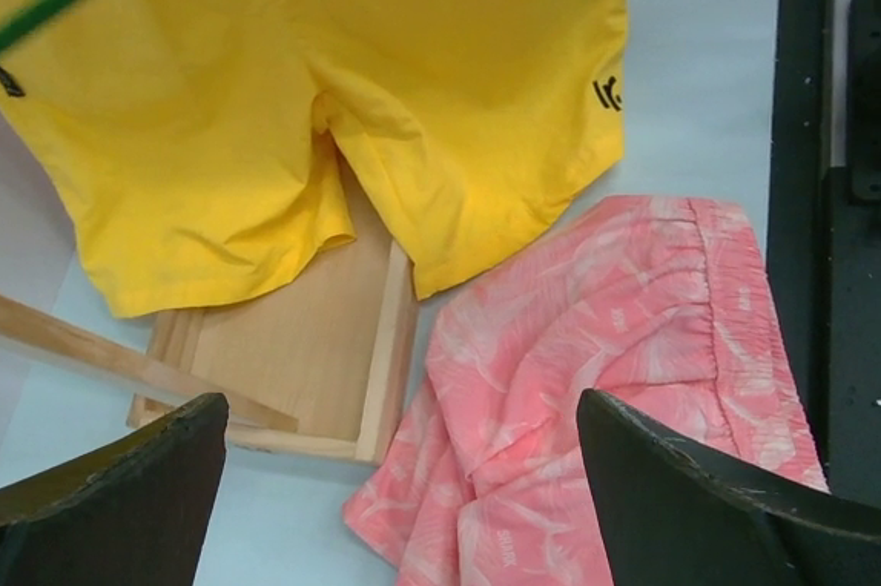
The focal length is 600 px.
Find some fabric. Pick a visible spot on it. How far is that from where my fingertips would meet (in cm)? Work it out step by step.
Where the fingertips would meet: at (401, 407), depth ≈ 14.9 cm
Fabric: at (186, 109), depth ≈ 51.3 cm
Forward = object depth − fingertip depth = 51.3 − 14.9 = 36.4 cm
Right of the fingertips ≈ -18.9 cm
Down from the fingertips ≈ -21.2 cm
Total distance = √(forward² + right² + down²) = √(36.4² + (-18.9)² + (-21.2)²) = 46.2 cm
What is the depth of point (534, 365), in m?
0.426
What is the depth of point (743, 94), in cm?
50.7
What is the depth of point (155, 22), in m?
0.435
